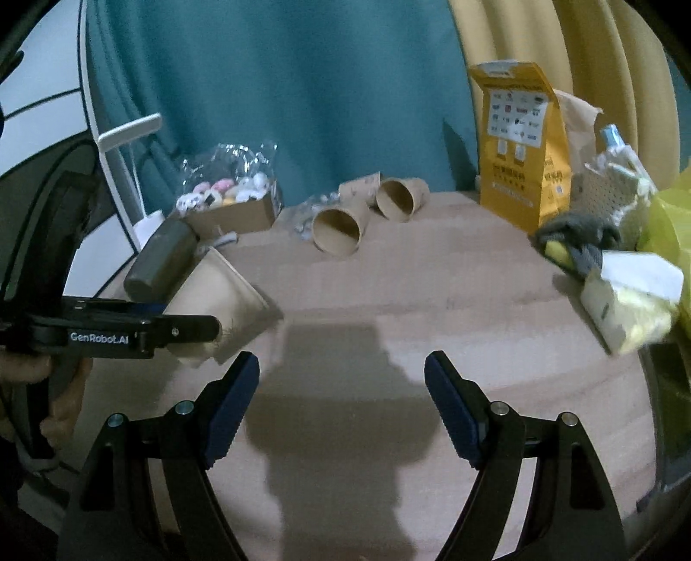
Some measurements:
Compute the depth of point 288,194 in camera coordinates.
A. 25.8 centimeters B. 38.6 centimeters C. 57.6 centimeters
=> C
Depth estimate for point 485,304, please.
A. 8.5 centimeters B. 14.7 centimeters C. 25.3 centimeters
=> C
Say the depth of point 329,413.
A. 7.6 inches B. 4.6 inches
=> A
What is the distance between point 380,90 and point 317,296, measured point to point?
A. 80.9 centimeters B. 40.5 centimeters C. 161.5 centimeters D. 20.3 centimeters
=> B
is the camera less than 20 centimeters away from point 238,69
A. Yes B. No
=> B
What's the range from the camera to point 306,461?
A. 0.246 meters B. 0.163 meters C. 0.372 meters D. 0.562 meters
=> B
